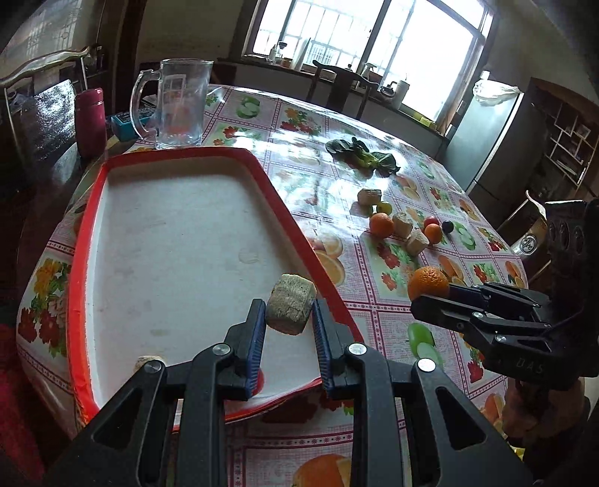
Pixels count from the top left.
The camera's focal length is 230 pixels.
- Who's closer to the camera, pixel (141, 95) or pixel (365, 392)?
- pixel (365, 392)
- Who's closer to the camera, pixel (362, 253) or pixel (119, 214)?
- pixel (119, 214)
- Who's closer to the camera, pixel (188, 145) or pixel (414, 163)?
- pixel (188, 145)
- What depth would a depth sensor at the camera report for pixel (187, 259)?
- about 196 millimetres
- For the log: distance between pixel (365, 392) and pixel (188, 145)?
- about 376 millimetres
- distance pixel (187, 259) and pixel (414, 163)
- about 621 millimetres
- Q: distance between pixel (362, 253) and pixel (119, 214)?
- about 289 millimetres
